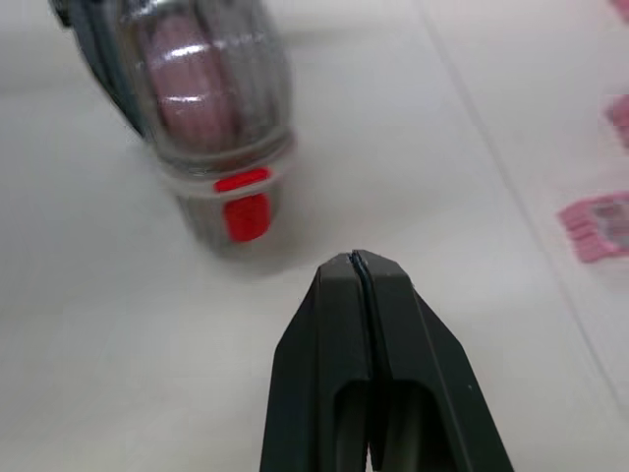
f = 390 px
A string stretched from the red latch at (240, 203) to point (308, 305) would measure 7 centimeters.
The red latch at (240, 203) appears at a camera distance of 13 centimeters.
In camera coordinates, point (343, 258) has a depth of 9 centimeters.
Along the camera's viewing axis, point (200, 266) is 18 centimeters out.
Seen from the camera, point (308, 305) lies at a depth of 7 centimeters.
